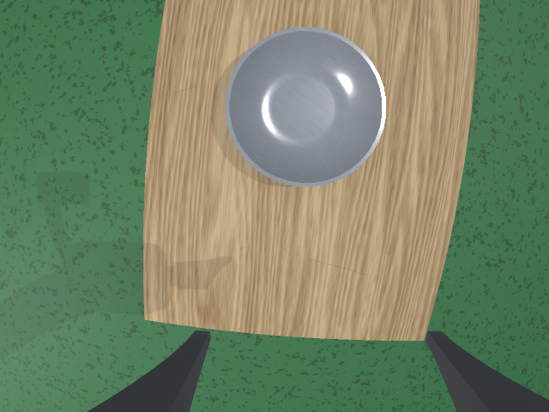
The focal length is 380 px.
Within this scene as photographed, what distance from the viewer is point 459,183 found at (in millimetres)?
307

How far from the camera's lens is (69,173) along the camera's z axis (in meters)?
0.30

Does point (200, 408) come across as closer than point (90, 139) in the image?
No

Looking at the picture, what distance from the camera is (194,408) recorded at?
0.35m

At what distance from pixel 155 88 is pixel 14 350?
332 mm

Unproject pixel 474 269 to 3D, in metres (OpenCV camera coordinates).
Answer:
(0.192, 0.062, 0.325)

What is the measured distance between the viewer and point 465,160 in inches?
11.94

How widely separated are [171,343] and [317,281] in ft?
0.50

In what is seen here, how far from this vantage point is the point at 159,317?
0.33 metres

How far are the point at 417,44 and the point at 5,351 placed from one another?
20.94 inches

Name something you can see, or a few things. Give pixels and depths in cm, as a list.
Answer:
- bowl [305, 106]: 28.9 cm

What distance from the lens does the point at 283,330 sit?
1.094 ft

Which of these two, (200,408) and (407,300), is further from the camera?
(200,408)

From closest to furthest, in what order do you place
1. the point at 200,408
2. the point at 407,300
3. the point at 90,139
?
the point at 90,139
the point at 407,300
the point at 200,408

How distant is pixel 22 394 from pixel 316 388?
14.02 inches

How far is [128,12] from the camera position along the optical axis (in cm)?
27.4

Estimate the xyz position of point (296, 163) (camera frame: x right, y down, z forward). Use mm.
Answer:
(17, -33, 290)

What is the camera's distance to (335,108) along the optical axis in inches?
11.39
